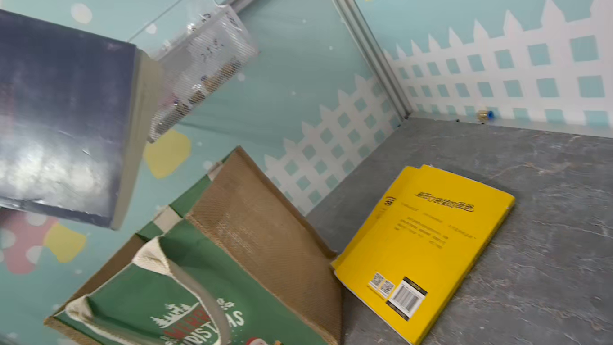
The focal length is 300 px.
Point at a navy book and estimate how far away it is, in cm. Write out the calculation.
Pixel: (19, 102)
Endpoints: (9, 208), (49, 22)
Apparent size = sqrt((49 - 9)^2 + (208 - 22)^2) = 190 px
True size: about 13.4 cm
Depth = focal length * true size / apparent size = 300 * 13.4 / 190 = 21.2 cm
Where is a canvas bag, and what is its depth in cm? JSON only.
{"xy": [232, 312], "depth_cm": 36.0}
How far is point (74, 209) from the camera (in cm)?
23.8
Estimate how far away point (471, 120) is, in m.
0.624
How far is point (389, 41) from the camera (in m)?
0.703
